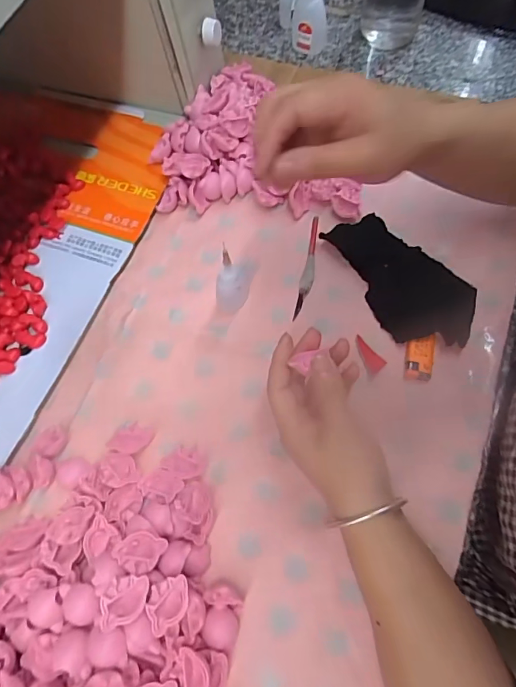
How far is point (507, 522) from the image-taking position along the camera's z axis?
1.022ft

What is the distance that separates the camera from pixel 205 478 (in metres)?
0.360

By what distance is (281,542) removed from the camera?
1.130 ft

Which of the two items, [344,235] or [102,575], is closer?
[102,575]

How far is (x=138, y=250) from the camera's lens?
0.456 m

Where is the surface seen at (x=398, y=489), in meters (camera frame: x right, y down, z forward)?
(0.112, 0.116, 0.340)

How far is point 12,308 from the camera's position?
0.411m

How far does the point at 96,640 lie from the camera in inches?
11.20

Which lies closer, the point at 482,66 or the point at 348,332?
the point at 348,332

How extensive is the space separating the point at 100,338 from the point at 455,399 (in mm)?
337

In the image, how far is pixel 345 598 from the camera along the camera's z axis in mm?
325

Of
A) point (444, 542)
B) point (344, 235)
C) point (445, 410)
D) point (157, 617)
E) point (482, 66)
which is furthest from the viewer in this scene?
point (482, 66)

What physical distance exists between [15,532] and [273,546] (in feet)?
0.694

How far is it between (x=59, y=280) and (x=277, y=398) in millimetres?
277

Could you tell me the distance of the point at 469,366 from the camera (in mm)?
378

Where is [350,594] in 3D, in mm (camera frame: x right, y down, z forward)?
(71, 191, 325)

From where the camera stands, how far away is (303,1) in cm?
51.3

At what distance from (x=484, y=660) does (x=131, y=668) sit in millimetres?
228

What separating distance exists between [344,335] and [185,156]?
25.6 cm

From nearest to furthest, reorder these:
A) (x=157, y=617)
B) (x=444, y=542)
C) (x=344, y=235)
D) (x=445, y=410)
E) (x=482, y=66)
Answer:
(x=157, y=617) → (x=444, y=542) → (x=445, y=410) → (x=344, y=235) → (x=482, y=66)

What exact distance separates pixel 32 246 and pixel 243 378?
27.4cm

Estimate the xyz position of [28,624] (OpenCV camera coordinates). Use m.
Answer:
(-0.168, 0.206, 0.313)

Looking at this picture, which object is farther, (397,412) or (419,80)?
(419,80)
